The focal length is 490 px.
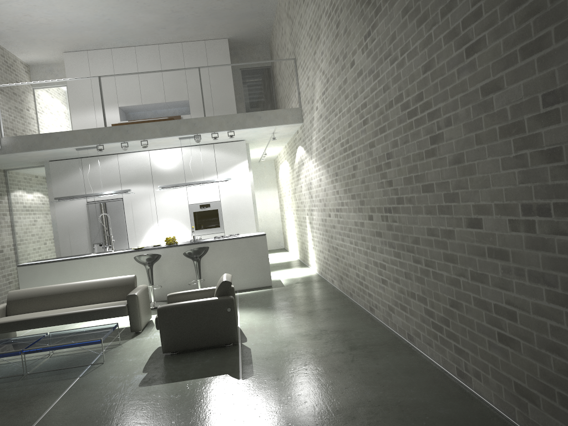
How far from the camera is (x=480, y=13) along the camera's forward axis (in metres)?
2.80

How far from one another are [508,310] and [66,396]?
12.4ft

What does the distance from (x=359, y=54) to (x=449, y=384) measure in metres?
3.40

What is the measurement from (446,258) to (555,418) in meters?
1.34

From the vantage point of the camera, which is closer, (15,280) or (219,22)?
(15,280)

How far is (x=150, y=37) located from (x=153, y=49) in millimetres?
489

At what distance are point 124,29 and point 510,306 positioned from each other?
11.1m

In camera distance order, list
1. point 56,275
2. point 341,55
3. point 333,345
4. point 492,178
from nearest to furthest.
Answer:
point 492,178, point 333,345, point 341,55, point 56,275

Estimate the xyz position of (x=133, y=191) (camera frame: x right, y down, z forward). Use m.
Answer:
(-3.25, -0.47, 10.65)

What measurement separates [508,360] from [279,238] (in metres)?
13.8

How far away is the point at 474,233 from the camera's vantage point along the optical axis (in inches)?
125

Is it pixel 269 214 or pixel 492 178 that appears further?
pixel 269 214

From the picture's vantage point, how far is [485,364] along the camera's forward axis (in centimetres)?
326

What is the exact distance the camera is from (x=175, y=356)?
206 inches

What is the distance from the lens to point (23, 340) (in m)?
5.74

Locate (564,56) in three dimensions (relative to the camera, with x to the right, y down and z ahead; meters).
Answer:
(1.23, -0.69, 2.16)

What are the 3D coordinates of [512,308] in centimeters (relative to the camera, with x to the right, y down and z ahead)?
(132, 55, 283)

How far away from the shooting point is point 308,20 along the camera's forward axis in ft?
25.6

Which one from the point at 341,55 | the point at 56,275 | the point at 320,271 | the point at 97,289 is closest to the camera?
the point at 341,55

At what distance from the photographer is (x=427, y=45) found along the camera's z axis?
354 centimetres

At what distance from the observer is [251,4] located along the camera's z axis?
11.0m

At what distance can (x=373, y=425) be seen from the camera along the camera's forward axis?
315 centimetres
